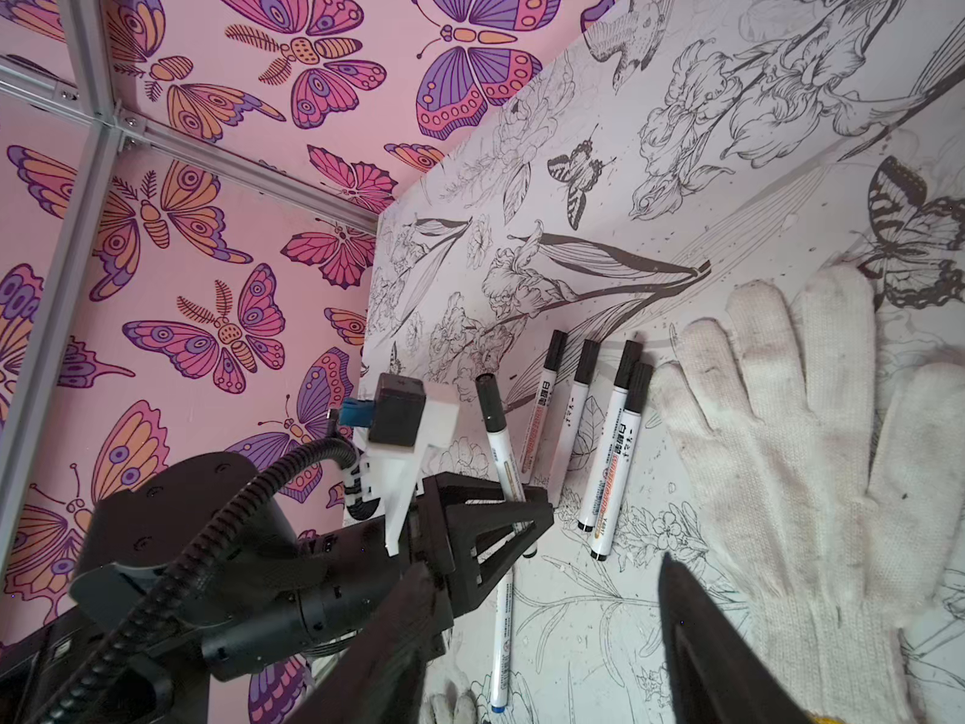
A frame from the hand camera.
The lateral move that lines the hand up with the black pen cap seen at (487, 382) is 38 mm left.
The side offset from the fingertips to the white knit glove seen at (830, 534) works out to 142 mm right.
The fingertips would draw level with the white knit glove seen at (830, 534) after a forward move of 84 mm.
The black pen cap seen at (487, 382) lies ahead of the gripper tips, along the gripper axis, by 163 mm.
